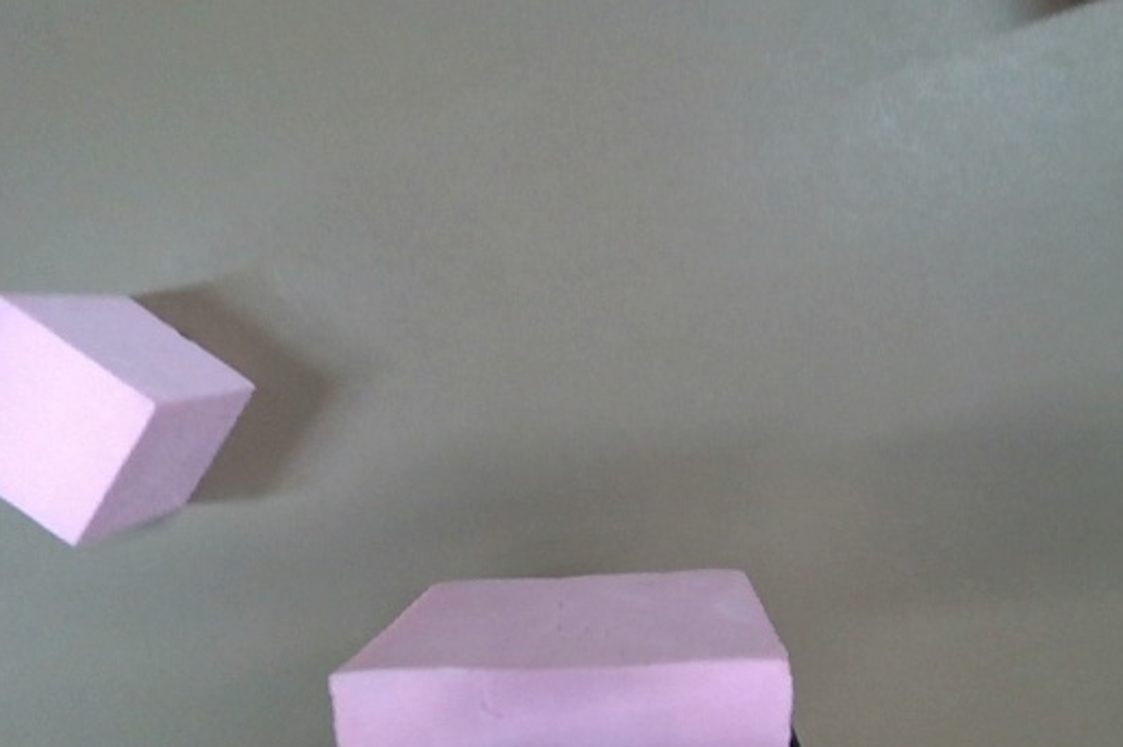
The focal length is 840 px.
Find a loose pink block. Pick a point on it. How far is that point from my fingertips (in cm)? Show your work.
Where the fingertips would meet: at (590, 739), depth ≈ 16.4 cm
Loose pink block: at (87, 444), depth ≈ 26.8 cm
Forward = object depth - fingertip depth = 26.8 - 16.4 = 10.4 cm
Right of the fingertips ≈ -16.9 cm
Down from the fingertips ≈ -5.6 cm
Total distance = sqrt(forward^2 + right^2 + down^2) = sqrt(10.4^2 + (-16.9)^2 + (-5.6)^2) = 20.6 cm
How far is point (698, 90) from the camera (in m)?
0.289
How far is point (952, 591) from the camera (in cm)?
31.0
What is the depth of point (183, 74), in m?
0.305
